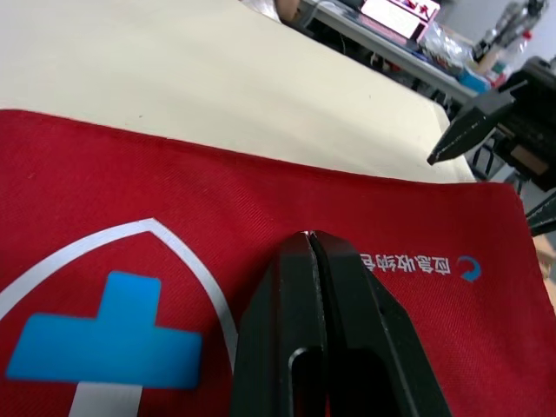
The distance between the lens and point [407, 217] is 11 cm.
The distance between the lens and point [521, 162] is 17 cm.
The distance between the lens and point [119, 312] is 8 cm.
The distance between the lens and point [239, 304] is 9 cm.
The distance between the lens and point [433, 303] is 10 cm.
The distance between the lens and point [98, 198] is 9 cm.
